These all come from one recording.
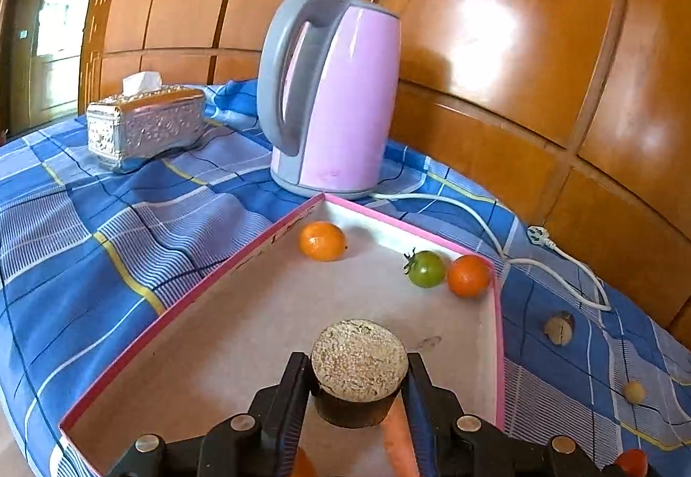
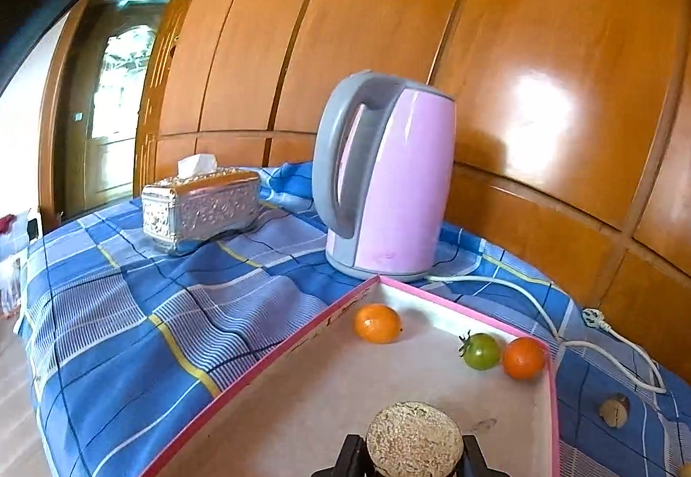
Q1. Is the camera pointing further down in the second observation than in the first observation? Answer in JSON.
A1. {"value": "no"}

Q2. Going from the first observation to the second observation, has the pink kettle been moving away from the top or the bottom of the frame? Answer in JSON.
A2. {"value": "the top"}

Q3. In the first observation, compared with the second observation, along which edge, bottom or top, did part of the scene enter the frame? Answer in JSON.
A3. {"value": "bottom"}

